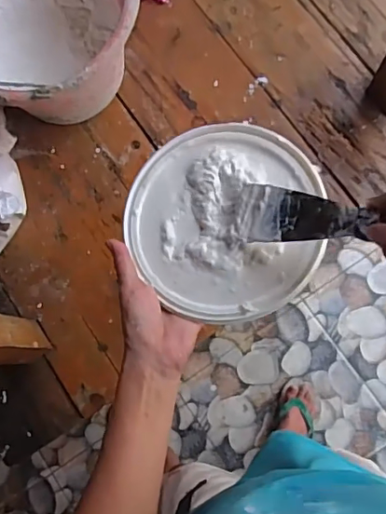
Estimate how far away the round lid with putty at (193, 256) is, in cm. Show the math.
Endpoints: (124, 242), (327, 242)
Real size ≈ 18.1 cm
Size in pixels = 327 − 124 = 203 px
Focal length ≈ 530 px
Depth = focal length × real size ÷ size in pixels = 530 × 18.1 ÷ 203 = 47.3 cm
